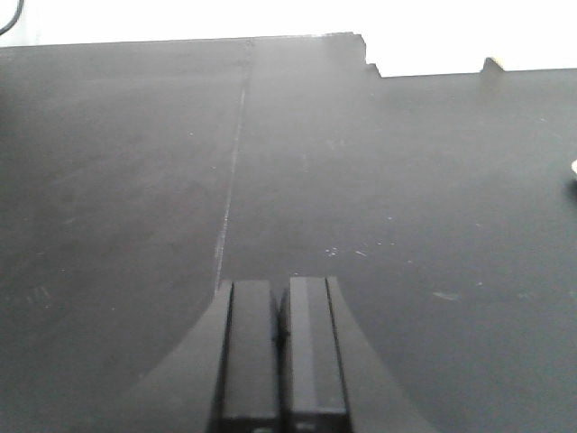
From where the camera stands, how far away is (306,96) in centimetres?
54.6

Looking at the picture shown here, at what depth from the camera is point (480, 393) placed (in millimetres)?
237

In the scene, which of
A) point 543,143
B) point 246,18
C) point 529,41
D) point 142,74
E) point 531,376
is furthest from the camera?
point 246,18

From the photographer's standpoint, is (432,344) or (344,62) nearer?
(432,344)

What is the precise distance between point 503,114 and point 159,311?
0.409 metres

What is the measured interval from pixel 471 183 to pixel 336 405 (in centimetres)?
35.1

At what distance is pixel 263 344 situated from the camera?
0.089m

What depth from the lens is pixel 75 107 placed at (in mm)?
544

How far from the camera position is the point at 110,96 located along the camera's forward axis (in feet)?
1.858

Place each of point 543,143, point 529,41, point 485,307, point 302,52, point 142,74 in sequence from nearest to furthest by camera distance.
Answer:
point 485,307 < point 543,143 < point 529,41 < point 142,74 < point 302,52

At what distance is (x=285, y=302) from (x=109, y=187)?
33.6 cm

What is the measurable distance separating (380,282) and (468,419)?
0.095 m

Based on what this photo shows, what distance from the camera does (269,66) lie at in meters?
0.633

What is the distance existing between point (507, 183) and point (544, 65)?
288 millimetres

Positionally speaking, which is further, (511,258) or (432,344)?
(511,258)

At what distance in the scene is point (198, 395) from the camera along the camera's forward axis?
71 mm

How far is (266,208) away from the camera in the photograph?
1.207ft

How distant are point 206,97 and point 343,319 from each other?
19.50 inches

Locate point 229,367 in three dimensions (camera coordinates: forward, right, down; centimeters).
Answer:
(8.3, -0.9, 3.2)

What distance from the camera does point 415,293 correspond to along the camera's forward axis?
11.46 inches

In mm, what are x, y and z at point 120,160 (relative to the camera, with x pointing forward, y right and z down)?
(441, -156, -37)

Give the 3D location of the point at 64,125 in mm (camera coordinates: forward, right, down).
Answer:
(505, -241, -81)
